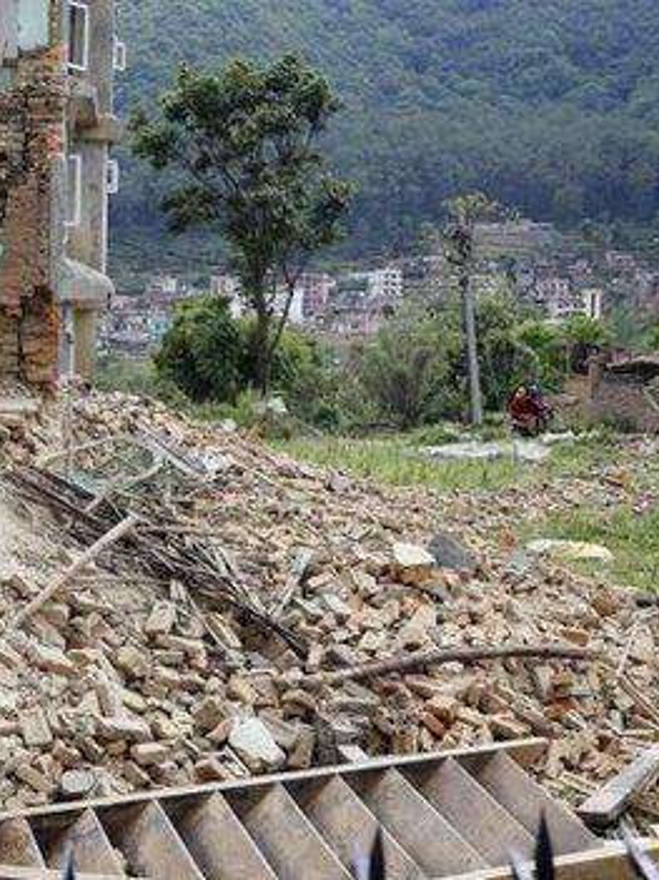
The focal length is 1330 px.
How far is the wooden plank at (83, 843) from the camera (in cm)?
511.3
